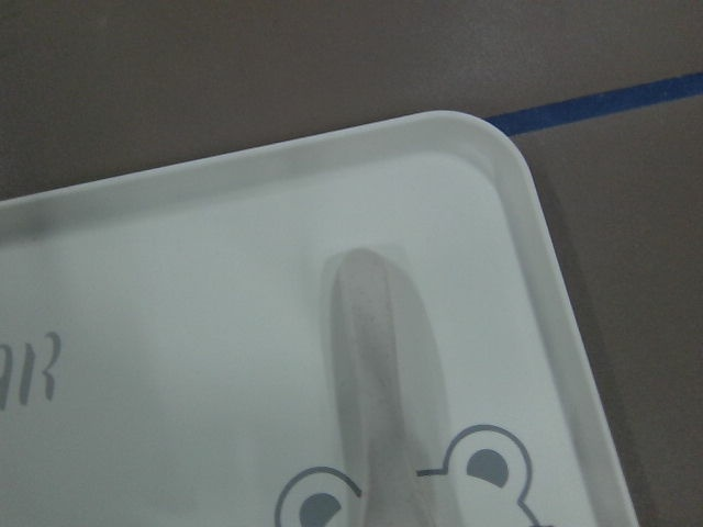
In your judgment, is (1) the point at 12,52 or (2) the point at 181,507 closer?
(2) the point at 181,507

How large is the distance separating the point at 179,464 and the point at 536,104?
19.6 centimetres

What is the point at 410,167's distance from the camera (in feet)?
0.665

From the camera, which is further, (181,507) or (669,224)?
(669,224)

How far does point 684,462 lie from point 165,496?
18.9cm

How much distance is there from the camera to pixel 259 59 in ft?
0.688

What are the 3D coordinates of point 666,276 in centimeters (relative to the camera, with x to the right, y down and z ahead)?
(12.3, 0.4, 20.0)

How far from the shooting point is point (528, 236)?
193 mm

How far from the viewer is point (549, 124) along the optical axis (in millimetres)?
209

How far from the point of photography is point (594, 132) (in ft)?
0.685

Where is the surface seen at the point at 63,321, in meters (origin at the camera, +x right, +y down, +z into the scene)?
(-0.106, 0.020, 0.188)

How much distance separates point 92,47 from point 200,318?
121 mm

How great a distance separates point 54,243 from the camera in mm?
193

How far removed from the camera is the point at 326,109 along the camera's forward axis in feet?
0.679

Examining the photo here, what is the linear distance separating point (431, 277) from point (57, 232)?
0.467 ft

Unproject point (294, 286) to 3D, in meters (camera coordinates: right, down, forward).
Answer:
(-0.022, 0.007, 0.193)

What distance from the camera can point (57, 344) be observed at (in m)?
0.187

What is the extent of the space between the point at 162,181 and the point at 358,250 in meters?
0.077

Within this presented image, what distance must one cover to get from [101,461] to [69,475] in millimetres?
12

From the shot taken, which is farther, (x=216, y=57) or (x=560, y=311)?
(x=216, y=57)

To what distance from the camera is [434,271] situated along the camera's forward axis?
196 millimetres
